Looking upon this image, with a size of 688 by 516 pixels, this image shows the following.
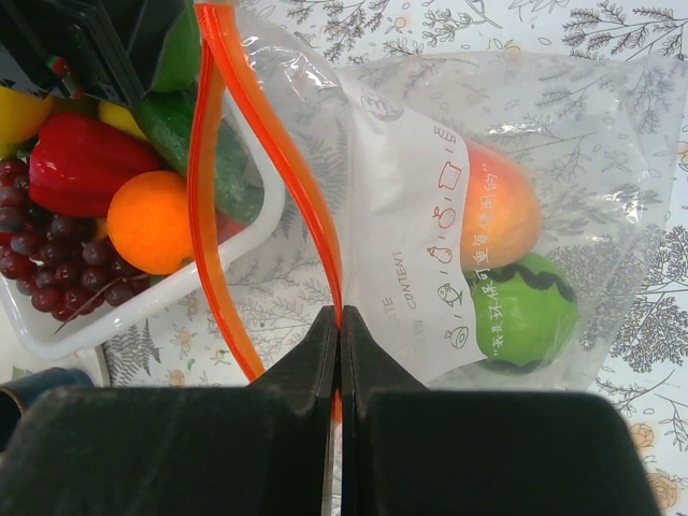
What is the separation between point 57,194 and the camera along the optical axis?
0.312m

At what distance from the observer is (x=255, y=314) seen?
1.288 feet

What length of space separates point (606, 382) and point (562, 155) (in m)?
0.171

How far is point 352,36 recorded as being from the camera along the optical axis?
0.359 metres

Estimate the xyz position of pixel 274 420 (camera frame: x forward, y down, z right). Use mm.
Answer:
(37, 14, -6)

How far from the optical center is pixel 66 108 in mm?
330

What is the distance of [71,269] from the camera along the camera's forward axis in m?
0.326

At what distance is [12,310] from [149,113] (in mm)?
203

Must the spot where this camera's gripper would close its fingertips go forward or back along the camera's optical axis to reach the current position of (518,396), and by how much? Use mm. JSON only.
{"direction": "back", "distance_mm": 116}

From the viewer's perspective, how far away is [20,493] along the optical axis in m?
0.029

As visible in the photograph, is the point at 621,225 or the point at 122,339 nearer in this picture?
the point at 621,225

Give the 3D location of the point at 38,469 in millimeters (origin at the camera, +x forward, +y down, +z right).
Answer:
(30, 15, -22)

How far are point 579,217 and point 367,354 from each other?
0.278 meters

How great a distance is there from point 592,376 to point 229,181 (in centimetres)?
29.7

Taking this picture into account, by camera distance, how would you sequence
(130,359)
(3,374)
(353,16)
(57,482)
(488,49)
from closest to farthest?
(57,482) → (488,49) → (353,16) → (130,359) → (3,374)

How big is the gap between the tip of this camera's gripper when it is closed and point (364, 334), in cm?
3.7

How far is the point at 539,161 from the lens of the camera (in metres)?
0.318

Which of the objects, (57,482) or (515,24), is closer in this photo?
(57,482)

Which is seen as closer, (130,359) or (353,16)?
(353,16)

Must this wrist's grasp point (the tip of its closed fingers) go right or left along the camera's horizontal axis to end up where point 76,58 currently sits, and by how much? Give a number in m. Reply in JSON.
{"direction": "left", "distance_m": 0.122}

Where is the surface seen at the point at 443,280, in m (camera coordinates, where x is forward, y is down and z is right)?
(0.257, 0.011, 0.060)

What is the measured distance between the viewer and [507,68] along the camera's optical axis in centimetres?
32.3

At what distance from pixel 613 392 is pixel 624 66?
0.237 m

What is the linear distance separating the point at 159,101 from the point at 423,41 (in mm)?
210

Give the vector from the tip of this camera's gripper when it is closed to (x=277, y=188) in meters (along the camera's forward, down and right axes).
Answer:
(0.119, -0.066, -0.041)

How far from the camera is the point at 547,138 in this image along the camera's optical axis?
31.6 cm

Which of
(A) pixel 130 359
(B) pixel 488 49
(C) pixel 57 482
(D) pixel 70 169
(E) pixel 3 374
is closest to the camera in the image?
(C) pixel 57 482
